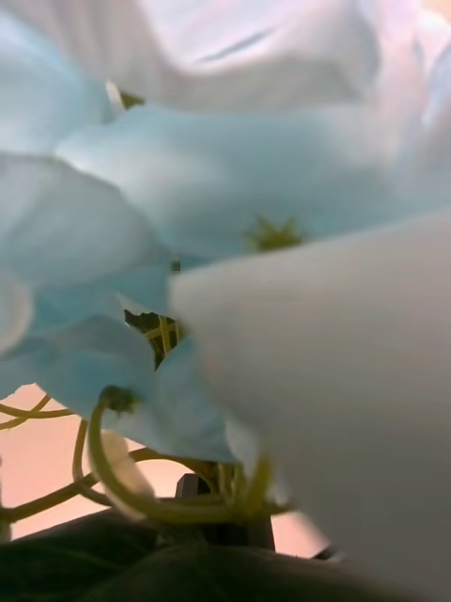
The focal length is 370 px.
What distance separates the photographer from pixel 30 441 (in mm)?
269

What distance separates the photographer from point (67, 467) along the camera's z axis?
27.9 centimetres

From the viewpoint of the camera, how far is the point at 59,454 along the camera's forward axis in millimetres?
277

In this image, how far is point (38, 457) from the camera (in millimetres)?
272
